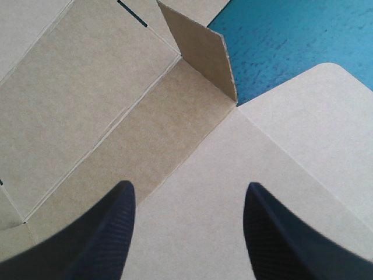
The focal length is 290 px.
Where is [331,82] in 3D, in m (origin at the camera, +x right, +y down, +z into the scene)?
(0.148, -0.044, 0.293)

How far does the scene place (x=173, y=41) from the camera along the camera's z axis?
0.345 meters

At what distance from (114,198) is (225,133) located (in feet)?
0.727

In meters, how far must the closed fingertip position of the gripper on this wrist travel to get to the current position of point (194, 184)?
0.189

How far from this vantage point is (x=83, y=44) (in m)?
0.376

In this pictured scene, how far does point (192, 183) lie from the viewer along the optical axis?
12.20 inches

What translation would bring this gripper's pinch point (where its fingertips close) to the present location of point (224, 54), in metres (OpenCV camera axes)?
(0.030, -0.090, 0.111)

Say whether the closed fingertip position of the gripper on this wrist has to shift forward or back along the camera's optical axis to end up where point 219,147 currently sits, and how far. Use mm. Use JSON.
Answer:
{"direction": "forward", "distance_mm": 188}

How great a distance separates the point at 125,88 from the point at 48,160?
13.2 centimetres

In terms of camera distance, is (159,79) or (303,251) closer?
(303,251)

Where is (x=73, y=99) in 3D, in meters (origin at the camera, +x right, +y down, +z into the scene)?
(-0.142, -0.034, 0.366)

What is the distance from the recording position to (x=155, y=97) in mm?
338

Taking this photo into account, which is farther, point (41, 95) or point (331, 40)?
point (41, 95)

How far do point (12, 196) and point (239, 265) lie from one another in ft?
0.933

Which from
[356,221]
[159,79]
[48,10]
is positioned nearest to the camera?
[356,221]

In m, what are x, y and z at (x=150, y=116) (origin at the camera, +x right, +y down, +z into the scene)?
(-0.041, -0.012, 0.336)

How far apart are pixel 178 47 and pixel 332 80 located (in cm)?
16.3

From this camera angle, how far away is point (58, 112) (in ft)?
1.209

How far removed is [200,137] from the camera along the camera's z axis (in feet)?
1.039

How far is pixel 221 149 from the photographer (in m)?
0.309

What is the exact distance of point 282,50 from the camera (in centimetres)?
31.1

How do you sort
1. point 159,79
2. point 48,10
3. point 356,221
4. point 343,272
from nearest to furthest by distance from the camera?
point 343,272, point 356,221, point 159,79, point 48,10

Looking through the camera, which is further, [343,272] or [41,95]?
[41,95]

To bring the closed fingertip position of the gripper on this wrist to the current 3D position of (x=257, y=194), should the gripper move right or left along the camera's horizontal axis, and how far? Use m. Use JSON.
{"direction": "right", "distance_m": 0.025}

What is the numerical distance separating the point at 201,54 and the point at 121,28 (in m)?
0.142

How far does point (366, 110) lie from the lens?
11.08 inches

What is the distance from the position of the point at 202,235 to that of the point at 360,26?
0.878 ft
